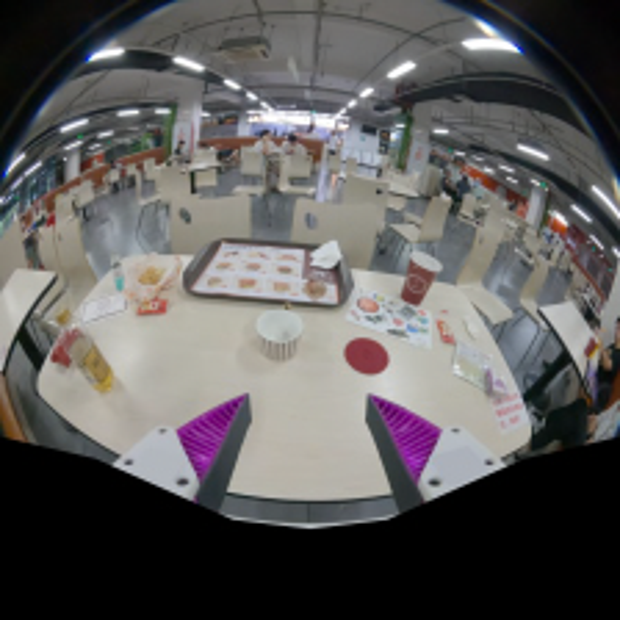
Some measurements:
Question: How much greater is the camera distance to the point at (460, 142) than to the point at (217, 438)? Roughly is fine.
Answer: 4.85 meters behind.

Question: what depth is the dark red cylindrical can at
Roughly is fine. Don't guess: give "None" if it isn't shown.
Answer: 0.55 meters, roughly.

